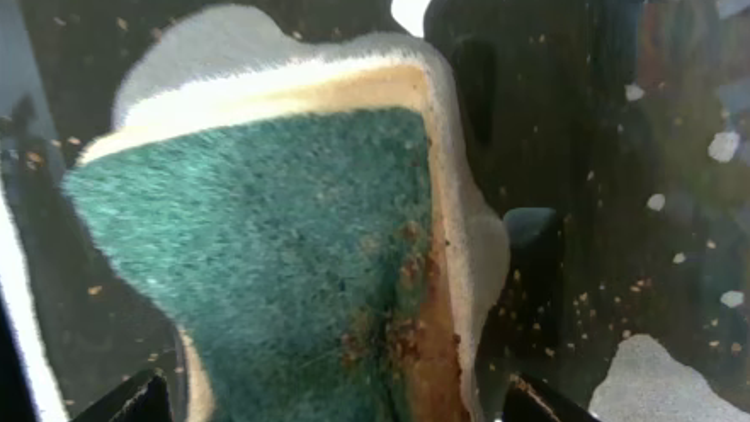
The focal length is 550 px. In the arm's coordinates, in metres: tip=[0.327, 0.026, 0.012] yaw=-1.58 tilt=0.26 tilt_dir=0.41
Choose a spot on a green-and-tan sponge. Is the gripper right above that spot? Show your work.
Green-and-tan sponge: pixel (288, 235)
Going straight down, the gripper lands at: (332, 401)
Gap right in the picture ≈ -0.004 m
Gap up in the picture ≈ 0.032 m
Picture right, in the arm's axes = (cos(yaw), sin(yaw)) = (cos(-1.58), sin(-1.58)) = (-0.009, -1.000)
Picture up, in the arm's axes = (-sin(yaw), cos(yaw)) = (1.000, -0.009)
Move = gap right × picture right + gap up × picture up = -0.004 × (-0.009, -1.000) + 0.032 × (1.000, -0.009) = (0.032, 0.004) m
Target = tip + move = (0.327, 0.026) + (0.032, 0.004) = (0.359, 0.030) m
Distance to move = √(0.032² + 0.004²) = 0.032 m
Lined up (within 0.02 m)? 0.032 ≥ 0.02, so no
